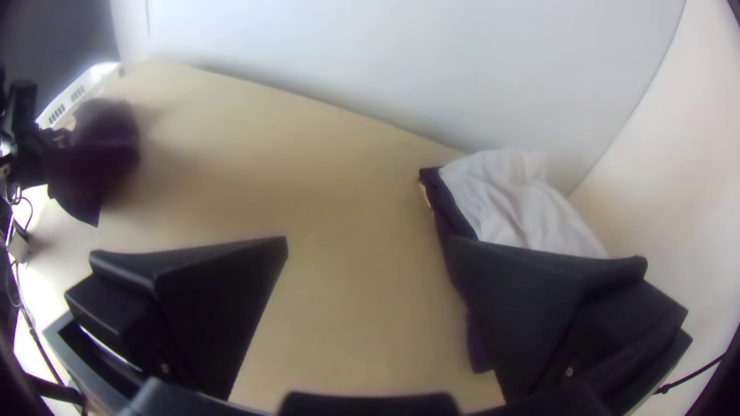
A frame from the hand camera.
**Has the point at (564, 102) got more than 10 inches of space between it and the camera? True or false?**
True

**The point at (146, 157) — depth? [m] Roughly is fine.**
0.36

